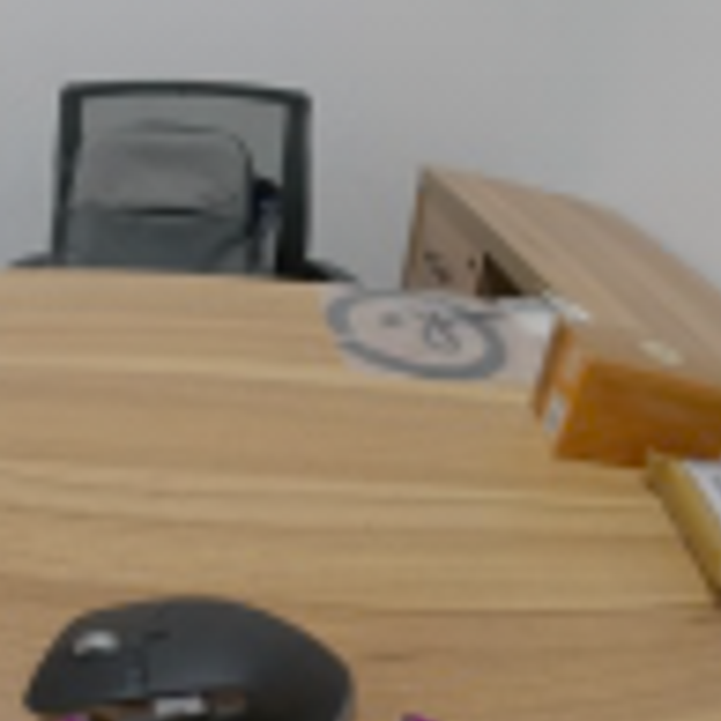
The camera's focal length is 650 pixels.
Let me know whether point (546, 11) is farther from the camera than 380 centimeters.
No
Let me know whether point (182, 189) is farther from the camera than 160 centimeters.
No
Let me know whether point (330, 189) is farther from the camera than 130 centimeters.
Yes
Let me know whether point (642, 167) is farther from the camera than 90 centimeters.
Yes
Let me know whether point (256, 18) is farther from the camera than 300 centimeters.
No
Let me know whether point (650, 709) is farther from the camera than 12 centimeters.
Yes
